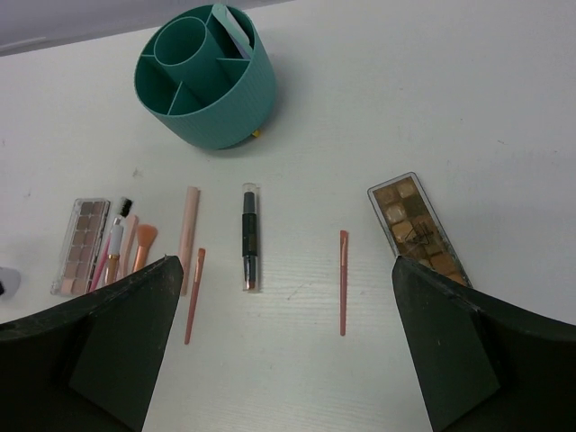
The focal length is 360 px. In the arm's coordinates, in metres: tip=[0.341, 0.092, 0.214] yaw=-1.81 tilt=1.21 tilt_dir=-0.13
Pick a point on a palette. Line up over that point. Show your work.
Palette: at (417, 236)
Going straight down, the gripper lands at: (350, 306)
Offset right in the image ≈ 0.068 m
Offset up in the image ≈ 0.064 m
Image right, in the arm's axes = (cos(yaw), sin(yaw)) = (cos(-1.81), sin(-1.81)) = (-0.237, -0.972)
Image up, in the arm's axes = (-sin(yaw), cos(yaw)) = (0.972, -0.237)
Move = offset right × image right + offset up × image up = 0.068 × (-0.237, -0.972) + 0.064 × (0.972, -0.237) = (0.046, -0.081) m
Goal = tip + move = (0.341, 0.092) + (0.046, -0.081) = (0.387, 0.011) m
Distance to move = √(0.046² + (-0.081)²) = 0.093 m
Lined up before the move (within 0.02 m)? 0.093 ≥ 0.02, so no
